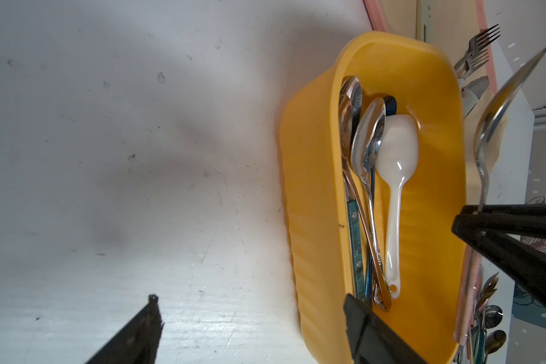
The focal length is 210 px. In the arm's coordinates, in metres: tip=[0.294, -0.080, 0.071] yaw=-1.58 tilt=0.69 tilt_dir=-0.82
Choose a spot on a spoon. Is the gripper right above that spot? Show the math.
Spoon: at (398, 156)
Where the gripper would land: (207, 264)
Gap right in the picture ≈ 0.177 m
Gap up in the picture ≈ 0.076 m
Picture right, in the arm's axes = (cos(yaw), sin(yaw)) = (cos(-1.58), sin(-1.58)) = (-0.009, -1.000)
Picture up, in the arm's axes = (-sin(yaw), cos(yaw)) = (1.000, -0.009)
Move = gap right * picture right + gap up * picture up = 0.177 * (-0.009, -1.000) + 0.076 * (1.000, -0.009) = (0.074, -0.178) m
New position = tip + move = (0.294, -0.080) + (0.074, -0.178) = (0.368, -0.258) m
Distance to move = sqrt(0.074^2 + (-0.178)^2) = 0.193 m
Lined up (within 0.02 m)? 0.193 >= 0.02, so no
